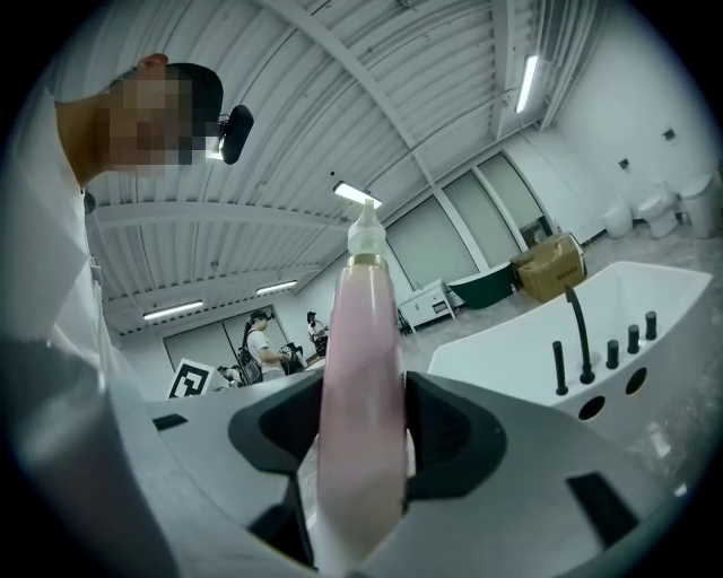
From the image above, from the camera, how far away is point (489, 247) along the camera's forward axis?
3.166 meters

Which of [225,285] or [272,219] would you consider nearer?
[272,219]

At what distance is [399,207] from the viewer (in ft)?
12.443

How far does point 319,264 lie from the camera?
524.2cm

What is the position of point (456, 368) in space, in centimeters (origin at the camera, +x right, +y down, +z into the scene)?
(66.7, 56.4, 108.1)

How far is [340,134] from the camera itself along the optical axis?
5.226 ft

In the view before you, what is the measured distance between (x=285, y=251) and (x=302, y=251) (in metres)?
0.508

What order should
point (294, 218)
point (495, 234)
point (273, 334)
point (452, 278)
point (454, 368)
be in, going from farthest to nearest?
point (273, 334) > point (452, 278) > point (495, 234) > point (294, 218) > point (454, 368)

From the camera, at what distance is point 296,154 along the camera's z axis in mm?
1585

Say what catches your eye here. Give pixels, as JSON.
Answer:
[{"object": "bottle", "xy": [362, 406]}]

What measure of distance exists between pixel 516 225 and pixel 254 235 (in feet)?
16.577

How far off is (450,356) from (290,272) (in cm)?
432.7

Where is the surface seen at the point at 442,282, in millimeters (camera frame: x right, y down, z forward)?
(1737, -168, 3613)

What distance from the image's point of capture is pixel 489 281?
2668 mm

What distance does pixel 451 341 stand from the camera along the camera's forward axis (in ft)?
8.037

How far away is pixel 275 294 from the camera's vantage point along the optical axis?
5.806 metres

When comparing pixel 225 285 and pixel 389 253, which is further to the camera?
pixel 389 253

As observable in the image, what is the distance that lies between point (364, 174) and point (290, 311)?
17.006 ft
